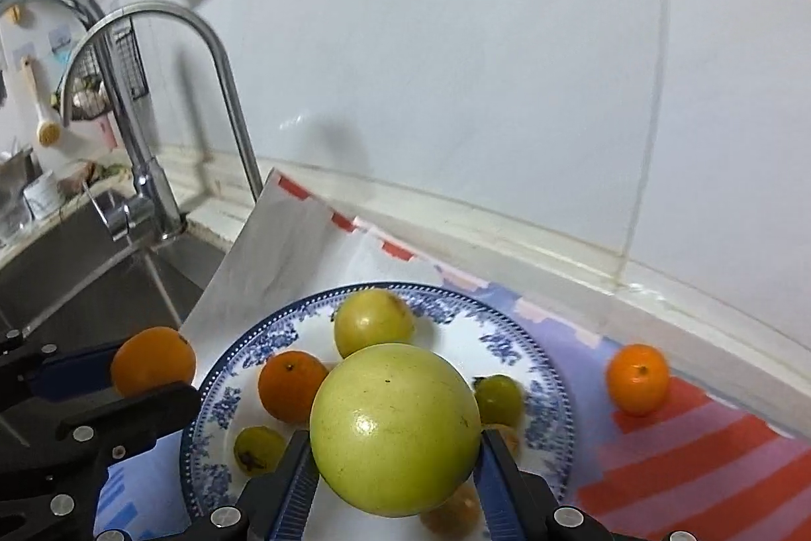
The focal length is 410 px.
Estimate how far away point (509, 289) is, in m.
0.275
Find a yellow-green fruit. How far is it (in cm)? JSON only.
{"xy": [373, 318], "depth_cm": 22.5}
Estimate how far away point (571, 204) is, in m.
0.222
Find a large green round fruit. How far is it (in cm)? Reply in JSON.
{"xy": [395, 428], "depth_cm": 9.7}
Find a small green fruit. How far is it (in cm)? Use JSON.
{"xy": [259, 449], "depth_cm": 19.1}
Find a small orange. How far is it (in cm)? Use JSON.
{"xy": [291, 384], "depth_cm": 21.2}
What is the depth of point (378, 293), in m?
0.232
